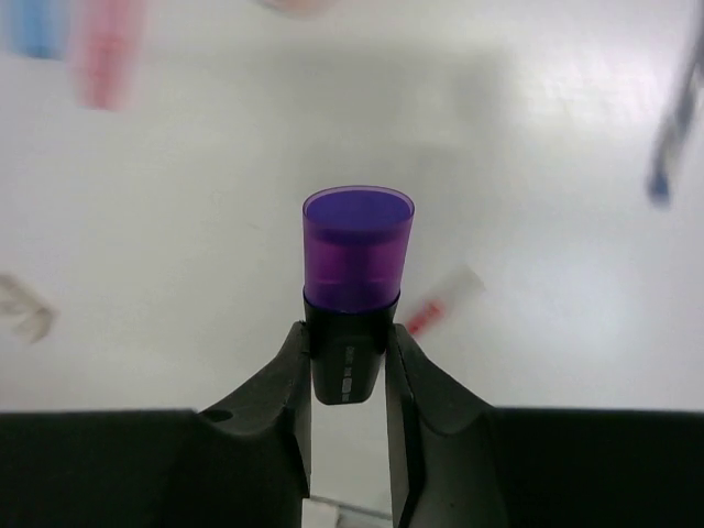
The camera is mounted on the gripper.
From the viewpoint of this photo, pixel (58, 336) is 14.2 inches away.
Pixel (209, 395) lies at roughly 13.6 inches from the camera.
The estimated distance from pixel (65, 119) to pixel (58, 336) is 7.3 inches.
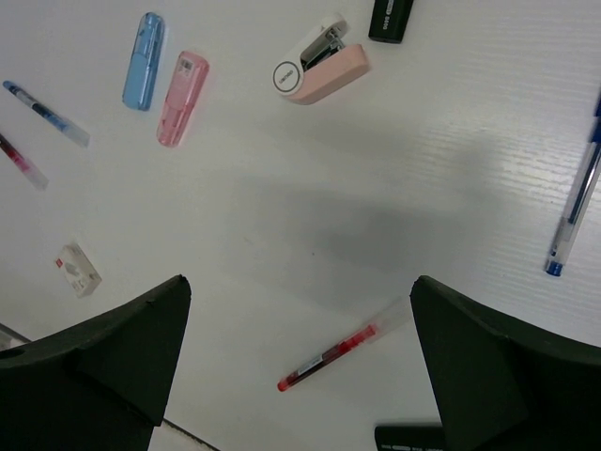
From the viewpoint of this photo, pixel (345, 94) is 10.7 inches away.
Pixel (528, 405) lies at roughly 2.9 inches from the camera.
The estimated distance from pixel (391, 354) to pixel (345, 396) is 2.4 inches.
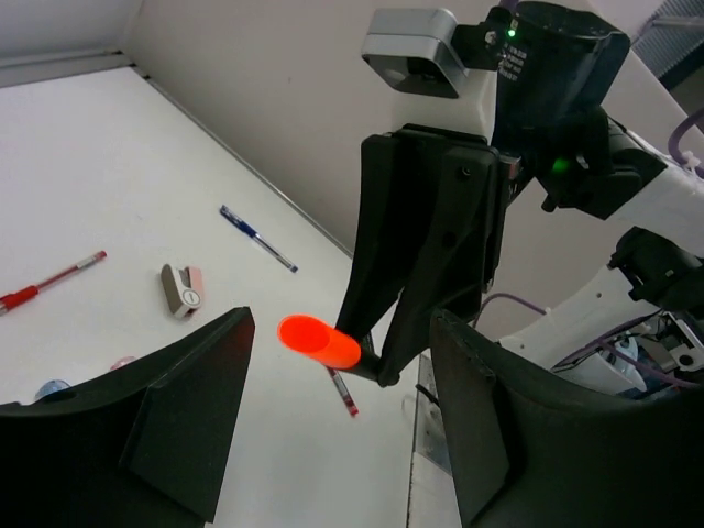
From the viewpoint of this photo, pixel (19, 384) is 13.4 inches away.
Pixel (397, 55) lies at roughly 7.6 inches from the camera.
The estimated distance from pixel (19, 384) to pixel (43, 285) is 3.8 inches.
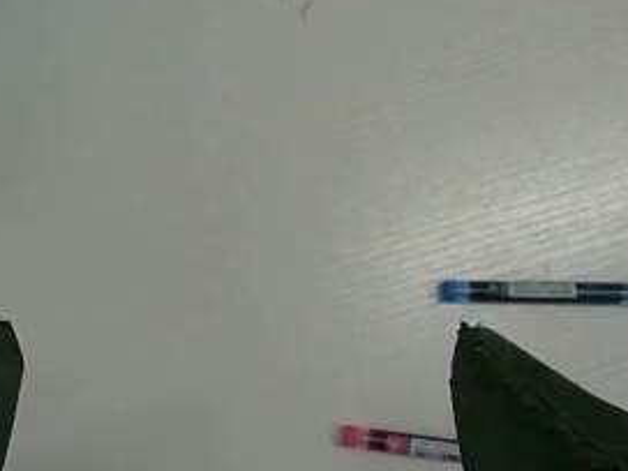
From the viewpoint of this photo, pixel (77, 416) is 15.2 inches away.
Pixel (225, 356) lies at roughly 15.5 inches from the camera.
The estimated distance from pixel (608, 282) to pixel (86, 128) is 9.5 inches.
